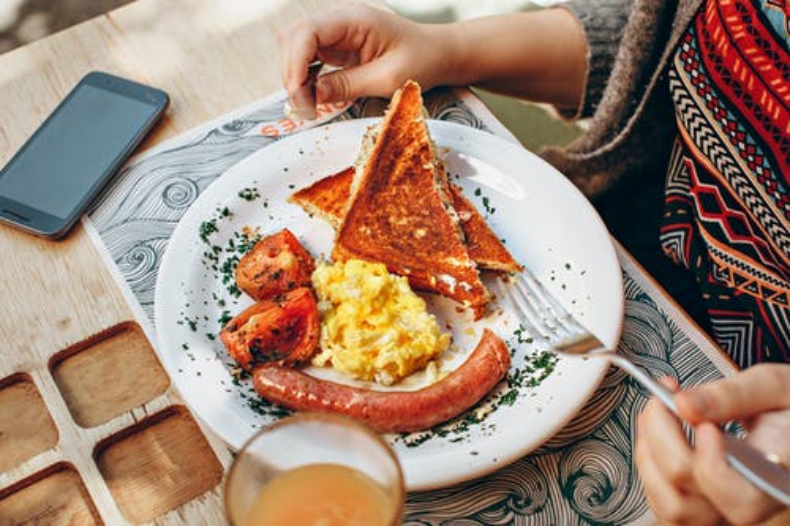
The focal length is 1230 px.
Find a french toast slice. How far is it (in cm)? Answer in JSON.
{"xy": [408, 210], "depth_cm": 75.5}
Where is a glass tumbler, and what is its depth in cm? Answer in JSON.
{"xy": [315, 476], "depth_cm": 55.7}
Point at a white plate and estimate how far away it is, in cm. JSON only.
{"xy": [512, 217], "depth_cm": 75.7}
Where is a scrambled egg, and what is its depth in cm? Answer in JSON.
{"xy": [373, 323], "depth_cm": 69.6}
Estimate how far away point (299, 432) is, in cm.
54.8
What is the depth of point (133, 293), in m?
0.730
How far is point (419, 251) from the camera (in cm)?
73.6
